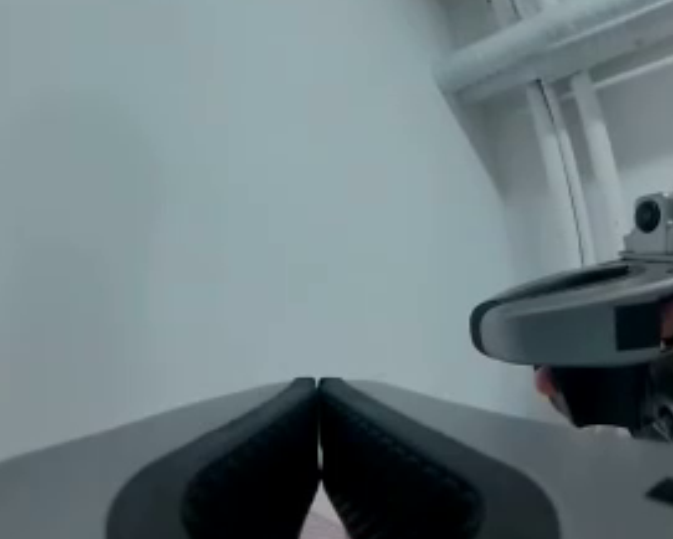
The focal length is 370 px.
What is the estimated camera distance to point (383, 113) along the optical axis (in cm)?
97.0

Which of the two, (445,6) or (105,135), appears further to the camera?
(445,6)

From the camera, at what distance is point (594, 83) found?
47.14 inches

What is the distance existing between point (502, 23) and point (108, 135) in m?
1.466

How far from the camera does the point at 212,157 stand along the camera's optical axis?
58.8 centimetres

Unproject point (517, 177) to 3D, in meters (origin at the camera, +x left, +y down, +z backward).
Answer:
(-0.804, -0.381, -1.540)

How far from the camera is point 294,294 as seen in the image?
70.4cm

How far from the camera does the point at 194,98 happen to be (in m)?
0.564

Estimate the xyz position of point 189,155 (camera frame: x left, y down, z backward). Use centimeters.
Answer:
(23.7, -18.0, -55.7)

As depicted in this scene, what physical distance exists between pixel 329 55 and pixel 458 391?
1029 millimetres

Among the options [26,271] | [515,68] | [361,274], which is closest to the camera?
[26,271]

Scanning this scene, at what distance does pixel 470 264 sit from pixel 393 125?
1.824 ft

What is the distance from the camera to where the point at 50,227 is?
1.333 ft

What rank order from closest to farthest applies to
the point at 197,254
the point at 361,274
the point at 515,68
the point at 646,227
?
the point at 646,227
the point at 197,254
the point at 361,274
the point at 515,68

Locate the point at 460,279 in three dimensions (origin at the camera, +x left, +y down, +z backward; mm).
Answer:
(-401, 38, -1205)

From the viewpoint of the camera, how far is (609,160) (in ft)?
3.725

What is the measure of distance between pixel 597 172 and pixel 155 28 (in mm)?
1412

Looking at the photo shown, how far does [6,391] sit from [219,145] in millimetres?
484

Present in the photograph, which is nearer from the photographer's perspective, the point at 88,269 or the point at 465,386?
the point at 88,269

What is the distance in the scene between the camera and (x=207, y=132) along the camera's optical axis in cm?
58.2

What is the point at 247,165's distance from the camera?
64.0 cm

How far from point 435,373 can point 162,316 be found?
778mm

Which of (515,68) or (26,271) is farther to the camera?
(515,68)
